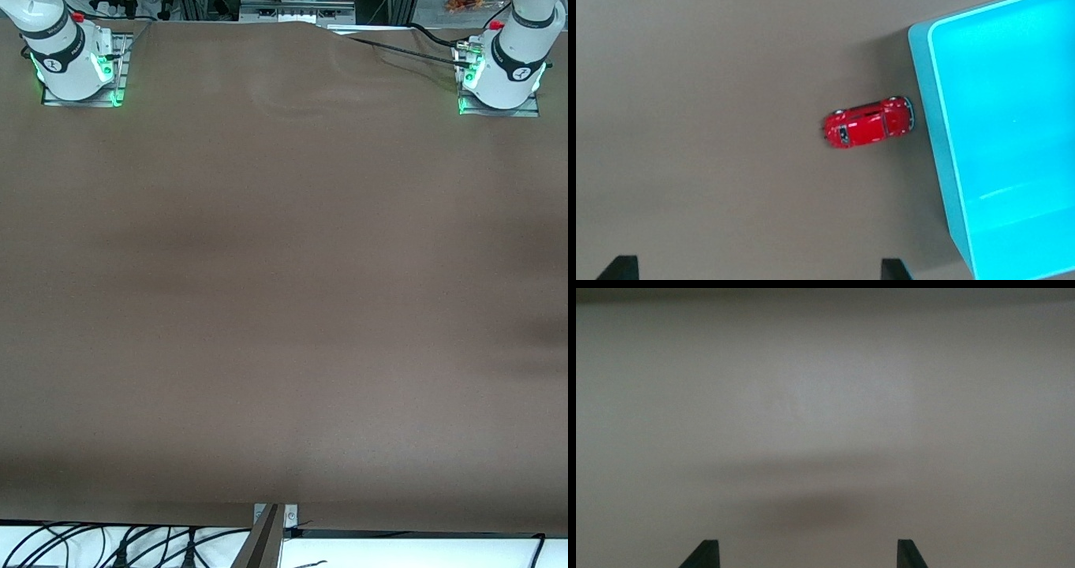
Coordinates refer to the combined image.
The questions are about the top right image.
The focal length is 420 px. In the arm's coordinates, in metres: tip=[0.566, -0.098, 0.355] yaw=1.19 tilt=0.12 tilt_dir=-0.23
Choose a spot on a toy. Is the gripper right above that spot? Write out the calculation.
Toy: at (867, 124)
Spot straight below the gripper: (774, 98)
Error right in the image ≈ 0.110 m
Error up in the image ≈ -0.027 m
Image right, in the arm's axes = (cos(yaw), sin(yaw)) = (cos(1.19), sin(1.19)) = (0.372, 0.928)
Image up, in the arm's axes = (-sin(yaw), cos(yaw)) = (-0.928, 0.372)
Move = error right * image right + error up * image up = 0.110 * (0.372, 0.928) + (-0.027) * (-0.928, 0.372) = (0.066, 0.092) m
Target = tip + move = (0.566, -0.098) + (0.066, 0.092) = (0.632, -0.006) m
Length of the move = sqrt(0.066^2 + 0.092^2) = 0.113 m
Lined up (within 0.02 m)? 0.113 >= 0.02, so no
